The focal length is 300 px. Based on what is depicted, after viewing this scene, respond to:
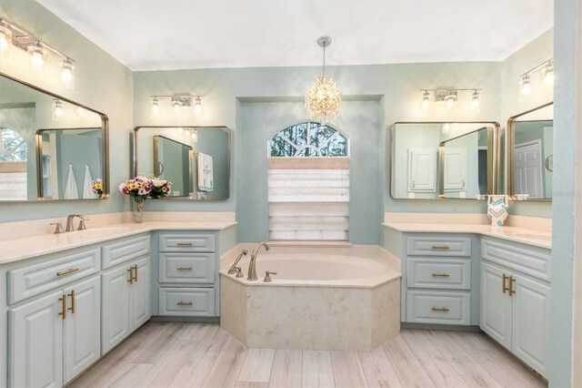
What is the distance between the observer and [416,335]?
102 inches

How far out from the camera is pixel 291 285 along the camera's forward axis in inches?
92.8

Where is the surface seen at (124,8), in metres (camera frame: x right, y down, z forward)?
(-1.31, -1.45, 2.34)

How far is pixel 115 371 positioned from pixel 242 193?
2006mm

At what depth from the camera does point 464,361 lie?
2203mm

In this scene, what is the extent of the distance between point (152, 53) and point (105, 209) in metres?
1.62

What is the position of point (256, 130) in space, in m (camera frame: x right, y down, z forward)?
(-0.40, -0.74, 3.51)

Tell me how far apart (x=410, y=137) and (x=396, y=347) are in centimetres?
203

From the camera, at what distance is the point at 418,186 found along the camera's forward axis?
10.3ft

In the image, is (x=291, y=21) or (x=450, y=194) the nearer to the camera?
(x=291, y=21)

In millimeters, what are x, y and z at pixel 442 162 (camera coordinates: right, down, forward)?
(1585, -328, 3119)

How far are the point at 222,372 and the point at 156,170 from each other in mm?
2157

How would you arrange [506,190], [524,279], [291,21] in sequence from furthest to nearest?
[506,190] → [291,21] → [524,279]

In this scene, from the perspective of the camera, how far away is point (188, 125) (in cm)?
331

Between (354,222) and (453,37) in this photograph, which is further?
(354,222)

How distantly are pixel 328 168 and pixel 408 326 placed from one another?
179 centimetres

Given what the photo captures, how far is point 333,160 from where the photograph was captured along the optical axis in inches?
136

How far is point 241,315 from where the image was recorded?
245cm

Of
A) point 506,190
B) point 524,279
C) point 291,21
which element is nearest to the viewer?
point 524,279

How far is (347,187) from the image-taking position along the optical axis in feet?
11.3

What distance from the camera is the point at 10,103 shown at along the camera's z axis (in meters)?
1.95

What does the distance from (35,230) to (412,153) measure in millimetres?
3355
